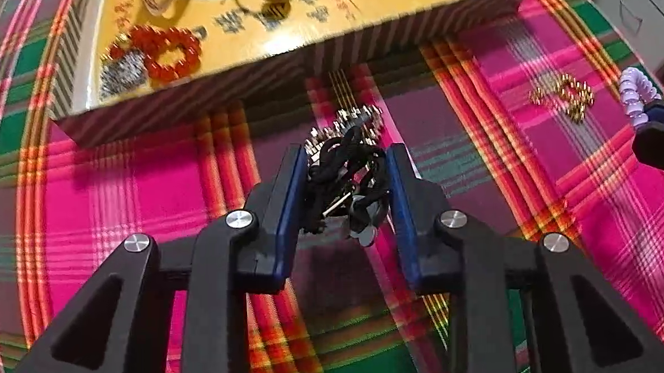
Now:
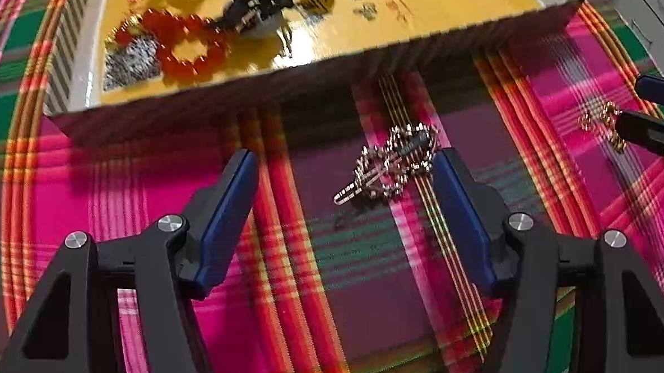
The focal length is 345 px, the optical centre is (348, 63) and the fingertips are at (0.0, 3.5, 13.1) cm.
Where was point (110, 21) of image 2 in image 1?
[103, 41]
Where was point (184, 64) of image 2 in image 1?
[166, 69]
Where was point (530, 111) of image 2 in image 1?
[477, 89]
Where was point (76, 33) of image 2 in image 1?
[74, 53]
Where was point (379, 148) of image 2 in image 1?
[328, 129]
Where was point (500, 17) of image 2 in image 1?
[433, 5]
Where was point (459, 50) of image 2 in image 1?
[402, 39]
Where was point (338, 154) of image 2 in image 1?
[293, 137]
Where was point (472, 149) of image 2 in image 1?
[416, 127]
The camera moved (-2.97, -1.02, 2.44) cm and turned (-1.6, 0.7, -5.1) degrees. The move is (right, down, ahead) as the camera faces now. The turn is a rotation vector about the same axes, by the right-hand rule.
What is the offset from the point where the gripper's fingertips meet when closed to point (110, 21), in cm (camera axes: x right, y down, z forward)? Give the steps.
In image 1: (103, 41)
Lens distortion: too large to triangulate
Depth by eye ≈ 18.2 cm
Right of the camera ≈ -15.3 cm
Down from the camera ≈ -2.7 cm
Offset = (right, down, depth) − fingertips = (-15.3, -2.7, 18.2) − (0.0, 3.5, 13.1) = (-15.3, -6.2, 5.1) cm
Would the fingertips close on that exact spot? no
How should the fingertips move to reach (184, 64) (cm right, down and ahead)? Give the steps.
In image 1: (166, 69)
Lens distortion: too large to triangulate
Depth by eye ≈ 16.1 cm
Right of the camera ≈ -8.3 cm
Down from the camera ≈ 0.0 cm
Offset = (right, down, depth) − fingertips = (-8.3, 0.0, 16.1) − (0.0, 3.5, 13.1) = (-8.3, -3.5, 3.0) cm
Would the fingertips close on that exact spot? no
